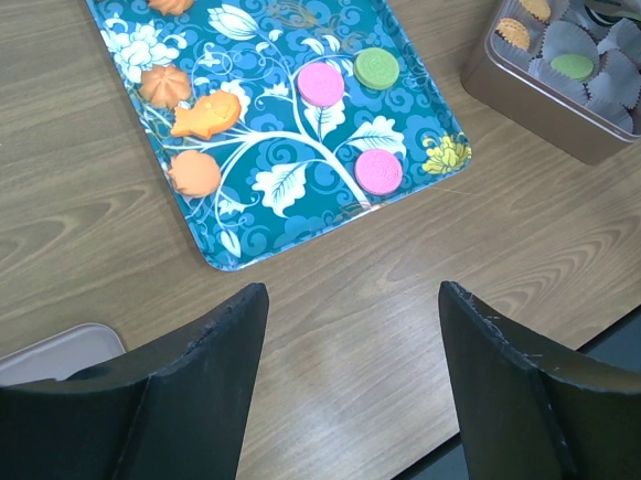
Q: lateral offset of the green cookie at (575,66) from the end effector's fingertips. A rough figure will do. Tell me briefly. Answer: Roughly 24 centimetres right for the green cookie at (575,66).
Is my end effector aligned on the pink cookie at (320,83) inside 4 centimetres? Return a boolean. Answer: false
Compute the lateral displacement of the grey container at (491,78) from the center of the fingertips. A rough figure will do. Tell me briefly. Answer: Just about 13 centimetres right.
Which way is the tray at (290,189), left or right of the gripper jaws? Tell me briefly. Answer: Should be left.
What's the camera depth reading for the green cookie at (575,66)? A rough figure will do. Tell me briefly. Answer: It's 46 centimetres away.
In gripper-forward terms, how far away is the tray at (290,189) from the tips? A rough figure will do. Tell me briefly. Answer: About 19 centimetres along the axis.
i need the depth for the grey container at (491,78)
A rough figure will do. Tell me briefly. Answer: I'd say 42 centimetres.
